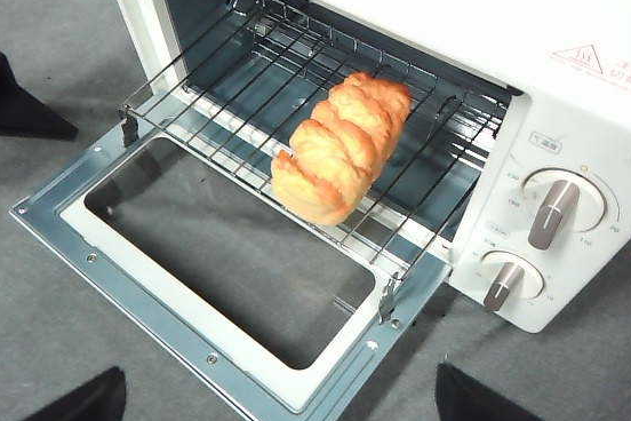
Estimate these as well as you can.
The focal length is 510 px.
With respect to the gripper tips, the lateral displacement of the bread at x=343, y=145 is 38 millimeters right.
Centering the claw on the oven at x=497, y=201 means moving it 112 millimeters right and 3 millimeters up.
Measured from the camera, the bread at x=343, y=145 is 313 millimeters away.
